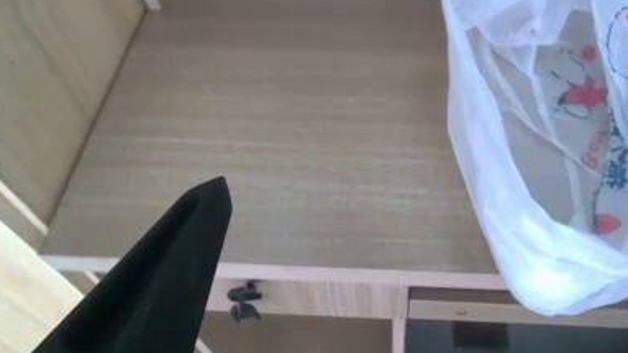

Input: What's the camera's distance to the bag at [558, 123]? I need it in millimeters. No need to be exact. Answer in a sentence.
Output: It's roughly 493 mm from the lens.
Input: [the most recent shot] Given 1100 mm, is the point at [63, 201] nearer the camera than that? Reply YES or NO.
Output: YES
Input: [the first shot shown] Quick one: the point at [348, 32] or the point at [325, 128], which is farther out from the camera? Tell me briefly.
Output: Looks like the point at [348, 32].
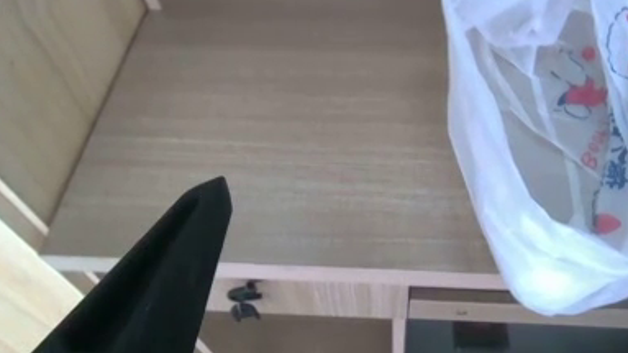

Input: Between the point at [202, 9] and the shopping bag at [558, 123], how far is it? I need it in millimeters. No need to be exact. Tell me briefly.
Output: Just about 407 mm.
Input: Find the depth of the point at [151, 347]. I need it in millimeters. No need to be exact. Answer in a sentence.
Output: It's 93 mm away.
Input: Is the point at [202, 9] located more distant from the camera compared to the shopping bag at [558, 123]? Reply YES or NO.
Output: YES
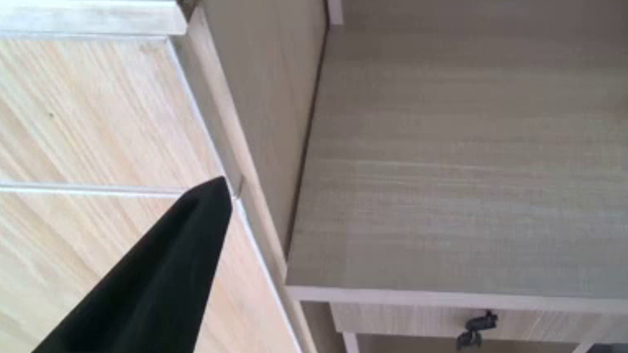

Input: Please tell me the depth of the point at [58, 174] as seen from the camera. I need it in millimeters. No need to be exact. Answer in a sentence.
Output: It's about 358 mm away.
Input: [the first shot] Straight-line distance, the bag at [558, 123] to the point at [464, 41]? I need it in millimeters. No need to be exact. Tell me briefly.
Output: Around 141 mm, point to point.
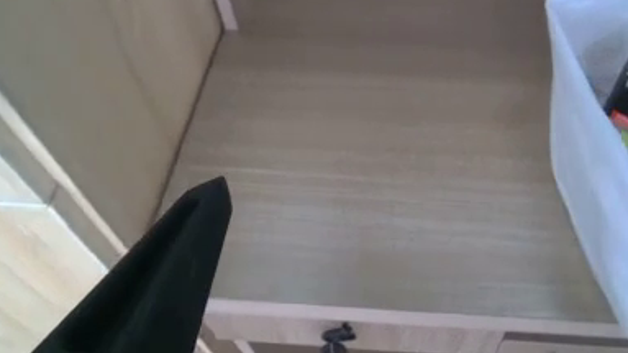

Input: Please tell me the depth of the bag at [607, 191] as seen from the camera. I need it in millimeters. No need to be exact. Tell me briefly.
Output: Maybe 351 mm.
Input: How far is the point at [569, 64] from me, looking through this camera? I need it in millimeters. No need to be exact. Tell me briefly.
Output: Roughly 403 mm from the viewpoint.
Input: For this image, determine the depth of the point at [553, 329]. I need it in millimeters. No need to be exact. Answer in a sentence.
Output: It's roughly 393 mm from the lens.
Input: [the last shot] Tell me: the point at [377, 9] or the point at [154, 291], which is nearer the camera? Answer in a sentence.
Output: It's the point at [154, 291].
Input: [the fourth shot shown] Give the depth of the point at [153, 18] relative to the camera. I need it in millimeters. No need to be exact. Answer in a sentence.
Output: It's about 474 mm away.
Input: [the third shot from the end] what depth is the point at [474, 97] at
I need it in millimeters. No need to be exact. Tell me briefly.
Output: About 395 mm from the camera.
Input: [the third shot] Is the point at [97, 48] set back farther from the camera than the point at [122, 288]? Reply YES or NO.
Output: YES
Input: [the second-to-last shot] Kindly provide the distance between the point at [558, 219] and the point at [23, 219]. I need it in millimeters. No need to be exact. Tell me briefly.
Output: Best guess: 411 mm.
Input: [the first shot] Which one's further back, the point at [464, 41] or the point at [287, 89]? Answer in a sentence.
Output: The point at [287, 89], it's more distant.
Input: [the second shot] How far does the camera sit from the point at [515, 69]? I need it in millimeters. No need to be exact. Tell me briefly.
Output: Roughly 536 mm from the viewpoint.
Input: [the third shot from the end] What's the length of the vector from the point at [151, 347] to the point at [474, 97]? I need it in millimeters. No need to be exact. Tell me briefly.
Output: Close to 347 mm.
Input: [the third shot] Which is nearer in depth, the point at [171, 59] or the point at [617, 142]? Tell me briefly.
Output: Looks like the point at [171, 59].
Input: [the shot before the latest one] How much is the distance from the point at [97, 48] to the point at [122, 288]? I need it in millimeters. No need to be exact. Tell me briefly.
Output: Somewhere around 195 mm.
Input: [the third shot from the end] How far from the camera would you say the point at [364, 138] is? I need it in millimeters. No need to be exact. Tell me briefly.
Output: Around 510 mm.
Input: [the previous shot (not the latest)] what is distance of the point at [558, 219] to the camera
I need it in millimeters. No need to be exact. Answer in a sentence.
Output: That's 435 mm.
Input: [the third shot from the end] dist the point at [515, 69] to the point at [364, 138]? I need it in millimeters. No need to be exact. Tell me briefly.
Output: Approximately 175 mm.
